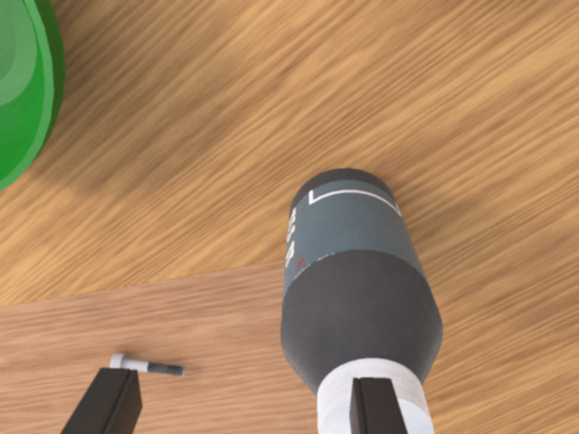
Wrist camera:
Need depth of the bolt seen at (146, 365) from the camera. In cm, please. Round it. Leave out the unit. -> 28
I'm trying to tell which is farther from the camera, the spot at pixel (7, 79) or the bottle seen at (356, 297). -> spot at pixel (7, 79)
Length of the straight line joining the bottle seen at (356, 297) and the bolt seen at (146, 365) in cm? Round it. Leave out the unit. -> 18
